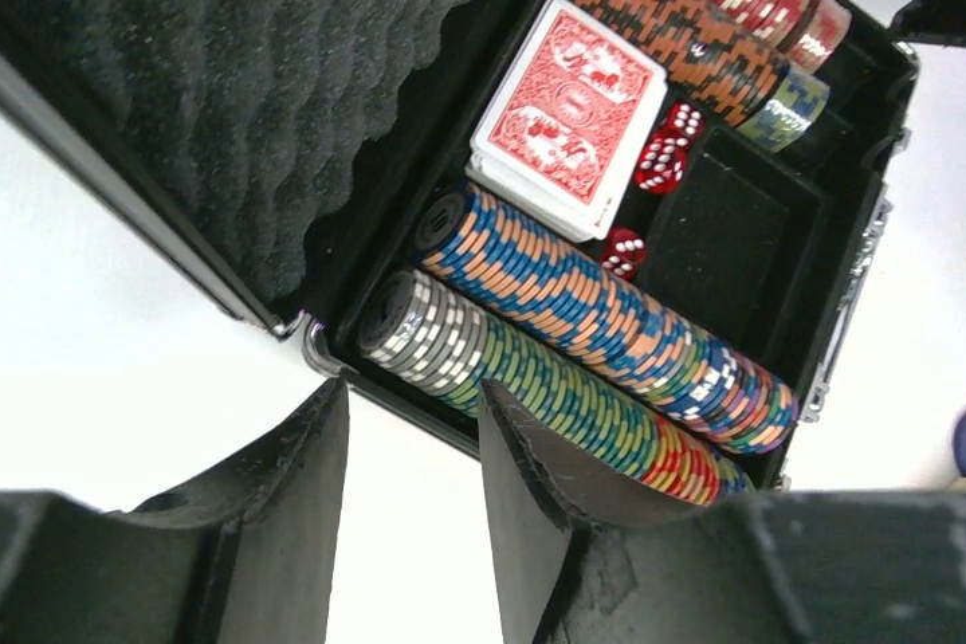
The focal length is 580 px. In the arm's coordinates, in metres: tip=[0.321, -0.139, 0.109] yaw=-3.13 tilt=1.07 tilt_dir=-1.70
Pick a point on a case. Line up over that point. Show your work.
Case: pixel (765, 228)
Spot straight below the gripper: (370, 402)
Gap right in the image ≈ 0.210 m
Gap up in the image ≈ 0.090 m
Image right, in the arm's axes = (cos(yaw), sin(yaw)) = (cos(-3.13), sin(-3.13)) = (-1.000, -0.012)
Image up, in the arm's axes = (-sin(yaw), cos(yaw)) = (0.012, -1.000)
Move = gap right × image right + gap up × image up = 0.210 × (-1.000, -0.012) + 0.090 × (0.012, -1.000) = (-0.209, -0.093) m
New position = tip + move = (0.321, -0.139) + (-0.209, -0.093) = (0.112, -0.232) m
Distance to move = √((-0.209)² + (-0.093)²) = 0.229 m
Lined up before the move (within 0.02 m)? 0.229 ≥ 0.02, so no
